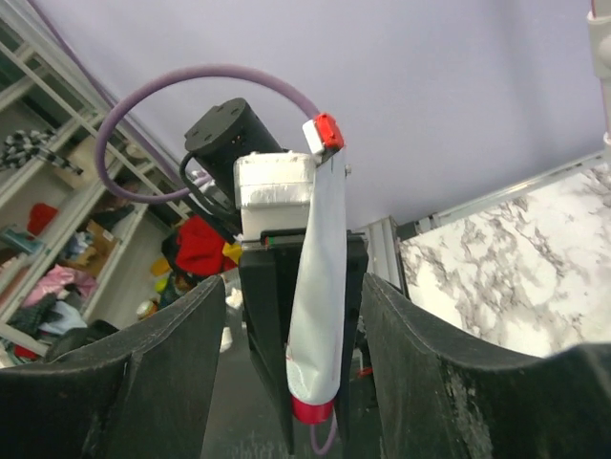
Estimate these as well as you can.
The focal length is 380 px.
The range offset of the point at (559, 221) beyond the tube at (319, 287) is 0.406 meters.
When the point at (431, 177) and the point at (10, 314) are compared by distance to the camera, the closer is the point at (431, 177).
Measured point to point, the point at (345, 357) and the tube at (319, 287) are 0.073 meters apart.
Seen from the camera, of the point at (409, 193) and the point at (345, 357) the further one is the point at (409, 193).
